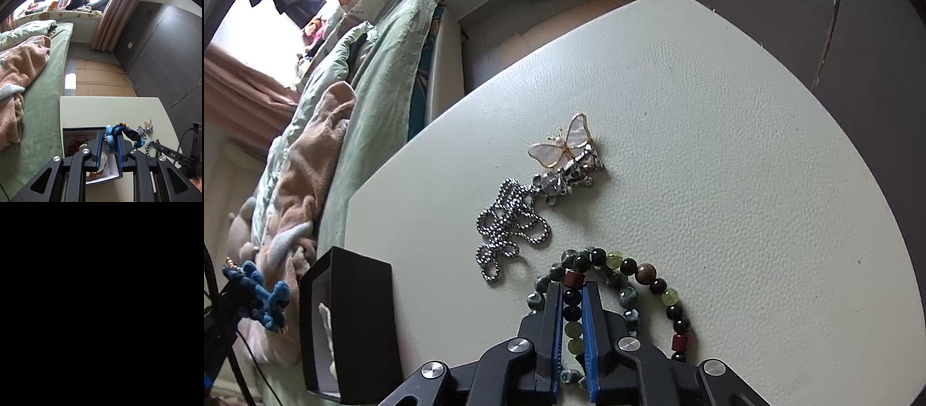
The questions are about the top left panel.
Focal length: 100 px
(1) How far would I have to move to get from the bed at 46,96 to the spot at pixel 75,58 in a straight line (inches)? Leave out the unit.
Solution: 44.9
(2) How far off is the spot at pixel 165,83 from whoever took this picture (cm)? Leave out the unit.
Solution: 70.8
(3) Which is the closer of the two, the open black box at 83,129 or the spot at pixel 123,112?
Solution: open black box at 83,129
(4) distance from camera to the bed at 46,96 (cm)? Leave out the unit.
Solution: 26.4
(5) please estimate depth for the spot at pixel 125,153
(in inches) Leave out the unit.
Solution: 2.9
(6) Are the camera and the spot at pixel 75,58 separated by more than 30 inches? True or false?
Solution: true
